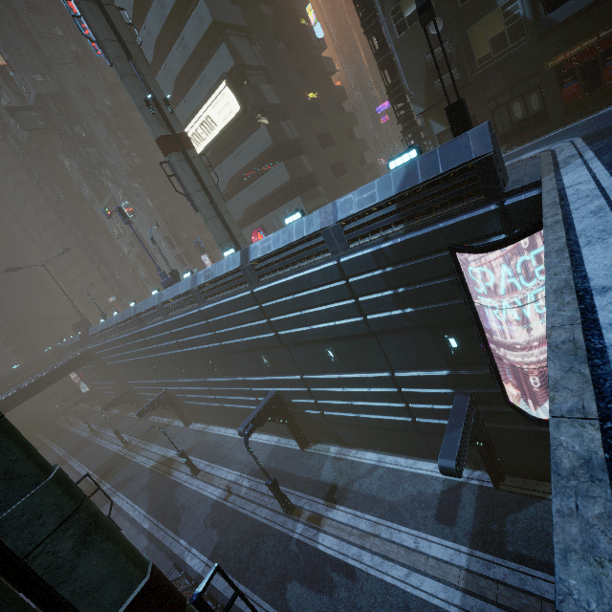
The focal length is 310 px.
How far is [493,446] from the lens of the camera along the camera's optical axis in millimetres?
13594

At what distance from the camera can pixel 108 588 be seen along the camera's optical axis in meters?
4.80

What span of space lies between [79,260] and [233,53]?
66083 millimetres

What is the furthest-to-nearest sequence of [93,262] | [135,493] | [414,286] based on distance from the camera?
[93,262] > [135,493] > [414,286]

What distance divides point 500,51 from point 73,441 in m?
67.4

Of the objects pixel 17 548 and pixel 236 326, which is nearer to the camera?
pixel 17 548

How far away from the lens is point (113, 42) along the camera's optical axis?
57.3 ft

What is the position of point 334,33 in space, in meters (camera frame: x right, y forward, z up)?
(3.89, 42.16, 37.48)

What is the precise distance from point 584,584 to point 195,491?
27.0 metres

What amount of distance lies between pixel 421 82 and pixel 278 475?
2565cm

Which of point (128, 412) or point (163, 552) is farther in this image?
point (128, 412)

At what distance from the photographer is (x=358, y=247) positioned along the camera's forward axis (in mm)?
12461

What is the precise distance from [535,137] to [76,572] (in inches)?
897

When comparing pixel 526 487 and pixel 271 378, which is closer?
pixel 526 487

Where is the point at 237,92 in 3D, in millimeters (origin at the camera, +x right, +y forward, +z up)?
(-5293, 23688, 16544)

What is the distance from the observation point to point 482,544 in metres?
12.0

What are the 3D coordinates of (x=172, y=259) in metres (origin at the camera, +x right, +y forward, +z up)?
(-20.05, 46.00, 6.97)

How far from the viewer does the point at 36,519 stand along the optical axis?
437 cm

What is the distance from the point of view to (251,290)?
17.1 meters

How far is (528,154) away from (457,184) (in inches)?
226

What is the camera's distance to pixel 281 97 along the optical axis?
2641 cm

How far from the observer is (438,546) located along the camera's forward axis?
41.6 ft

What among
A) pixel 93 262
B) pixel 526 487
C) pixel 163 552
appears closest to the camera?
pixel 526 487
